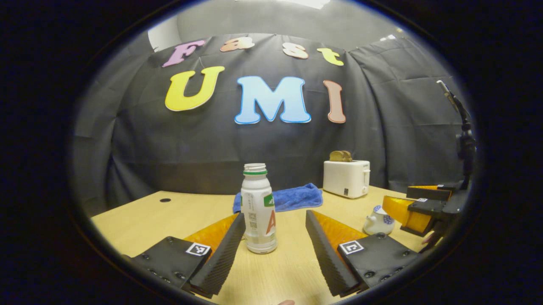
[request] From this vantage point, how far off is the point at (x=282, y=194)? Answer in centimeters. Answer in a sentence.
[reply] The depth at the point at (x=282, y=194) is 51.2 cm.
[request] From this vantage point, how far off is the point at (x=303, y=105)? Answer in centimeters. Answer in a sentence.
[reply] The depth at the point at (x=303, y=105) is 65.4 cm.
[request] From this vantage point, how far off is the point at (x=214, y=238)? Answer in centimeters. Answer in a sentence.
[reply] The depth at the point at (x=214, y=238) is 8.4 cm.
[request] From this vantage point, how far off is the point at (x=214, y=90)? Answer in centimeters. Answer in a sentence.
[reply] The depth at the point at (x=214, y=90) is 59.7 cm.
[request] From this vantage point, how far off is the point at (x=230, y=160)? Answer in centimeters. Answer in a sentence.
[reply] The depth at the point at (x=230, y=160) is 61.2 cm.
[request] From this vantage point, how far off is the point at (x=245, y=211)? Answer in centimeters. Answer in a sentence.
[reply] The depth at the point at (x=245, y=211) is 19.9 cm.
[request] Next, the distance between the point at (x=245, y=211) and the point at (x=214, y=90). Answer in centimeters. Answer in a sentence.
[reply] Measured in 3D, the distance from the point at (x=245, y=211) to the point at (x=214, y=90) is 68.8 cm.
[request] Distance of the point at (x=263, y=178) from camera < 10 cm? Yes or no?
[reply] no
